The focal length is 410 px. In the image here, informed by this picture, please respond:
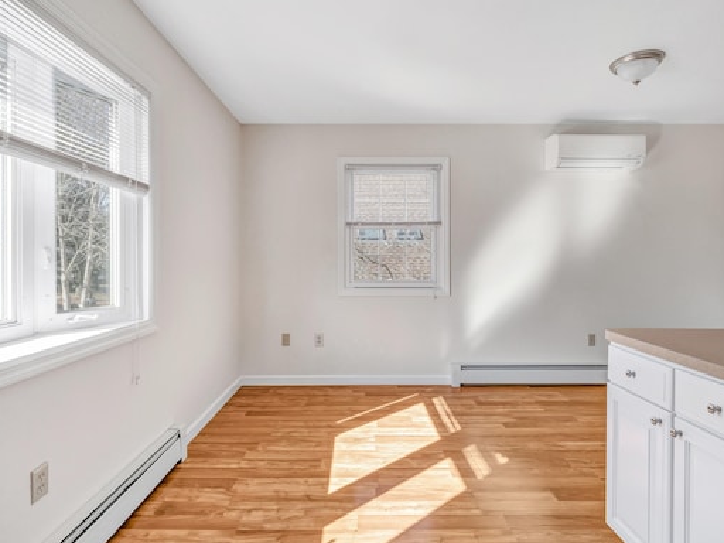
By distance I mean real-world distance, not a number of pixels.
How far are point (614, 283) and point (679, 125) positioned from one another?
5.18 feet

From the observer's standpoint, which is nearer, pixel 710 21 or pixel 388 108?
pixel 710 21

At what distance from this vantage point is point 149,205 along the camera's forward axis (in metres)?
2.13

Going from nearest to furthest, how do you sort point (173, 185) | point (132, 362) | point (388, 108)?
point (132, 362)
point (173, 185)
point (388, 108)

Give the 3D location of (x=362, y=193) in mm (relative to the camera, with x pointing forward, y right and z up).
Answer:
(3821, 6, 734)

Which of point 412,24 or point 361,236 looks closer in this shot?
point 412,24

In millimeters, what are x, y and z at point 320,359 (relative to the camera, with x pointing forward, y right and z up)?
(3808, -387, -816)

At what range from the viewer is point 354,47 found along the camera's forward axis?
7.83 feet

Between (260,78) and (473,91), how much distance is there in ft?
5.03

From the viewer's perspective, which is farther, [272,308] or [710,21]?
[272,308]

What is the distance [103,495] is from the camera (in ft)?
5.58

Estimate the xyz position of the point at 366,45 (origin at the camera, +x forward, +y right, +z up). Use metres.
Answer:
(2.37, 0.03, 1.31)

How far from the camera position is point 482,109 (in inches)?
134

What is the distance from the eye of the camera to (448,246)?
3.78m

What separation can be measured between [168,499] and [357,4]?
257cm

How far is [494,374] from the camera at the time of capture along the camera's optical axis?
3763 millimetres

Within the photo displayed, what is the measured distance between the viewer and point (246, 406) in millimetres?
3256

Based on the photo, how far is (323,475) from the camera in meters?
2.22

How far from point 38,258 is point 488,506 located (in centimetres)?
219

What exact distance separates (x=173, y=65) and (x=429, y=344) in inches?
115

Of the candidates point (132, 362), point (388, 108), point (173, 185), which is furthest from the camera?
point (388, 108)

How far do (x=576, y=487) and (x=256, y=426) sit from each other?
1.98 meters

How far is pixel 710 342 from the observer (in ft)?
4.85
